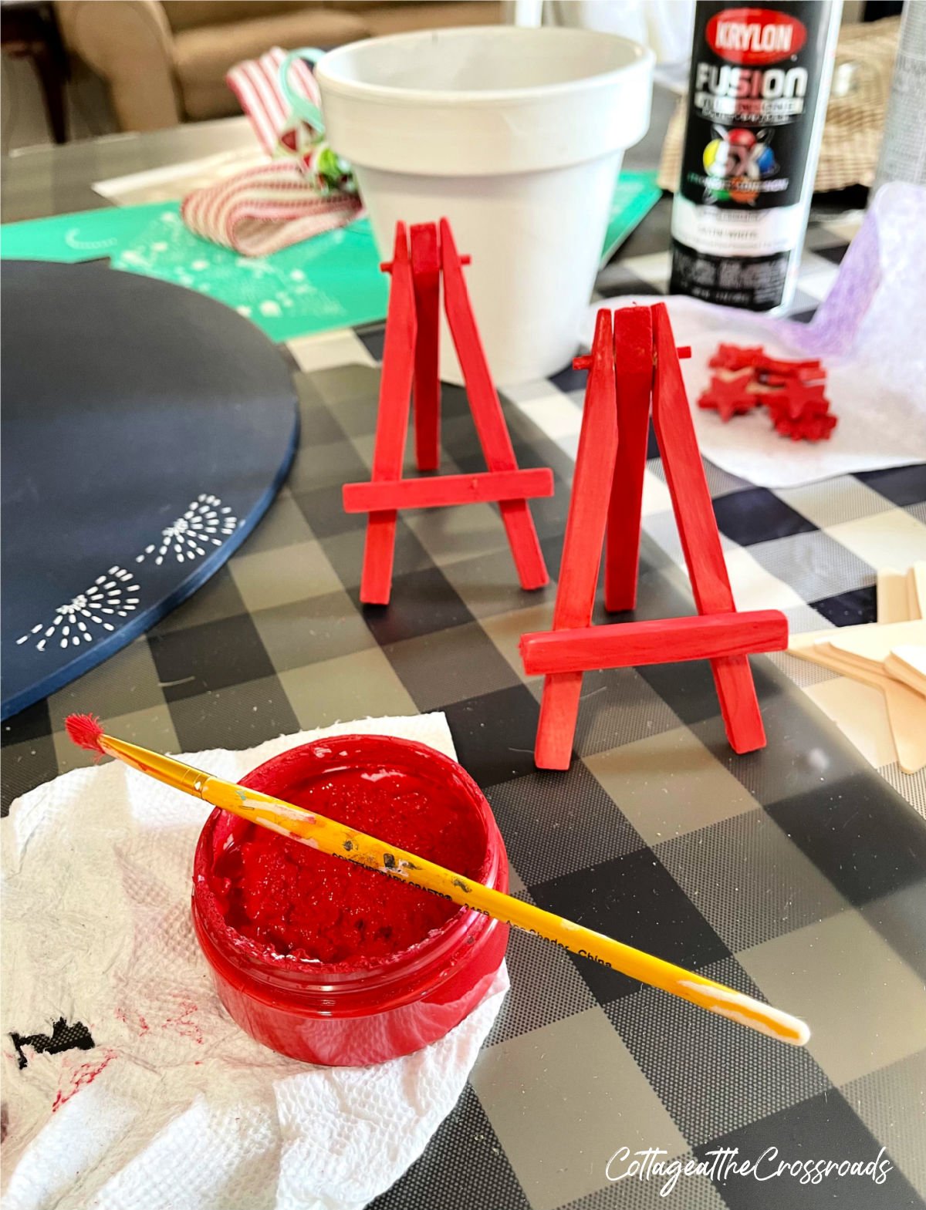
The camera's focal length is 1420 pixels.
I'm about to grab the jar of red paint at pixel [355, 982]. How wide is it in meters? Roughly is fine. Leave out the unit. Answer: 0.07
What's the end-to-end length of the paintbrush at pixel [441, 884] in meters? Roughly is fine. Leave out the unit. Answer: 0.16
